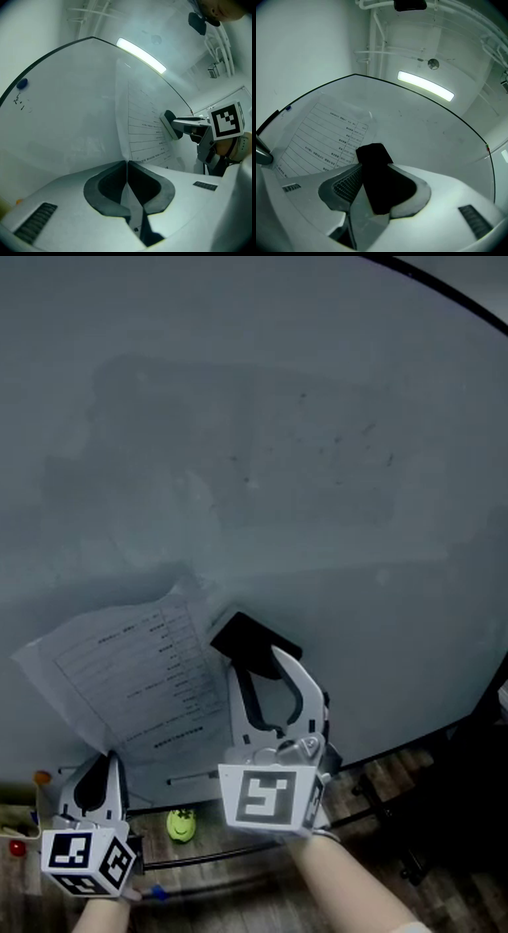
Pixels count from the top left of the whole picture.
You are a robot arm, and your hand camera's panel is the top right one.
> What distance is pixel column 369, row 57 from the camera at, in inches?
60.4 inches.
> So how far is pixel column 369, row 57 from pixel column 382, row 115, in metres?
2.228 metres
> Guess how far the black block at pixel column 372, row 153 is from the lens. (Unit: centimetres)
It's roughly 11.5 centimetres from the lens.
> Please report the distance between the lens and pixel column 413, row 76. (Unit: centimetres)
It's about 125.3 centimetres away.
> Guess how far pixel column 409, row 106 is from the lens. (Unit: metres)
Somewhere near 0.304 metres.
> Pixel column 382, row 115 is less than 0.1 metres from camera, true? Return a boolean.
false
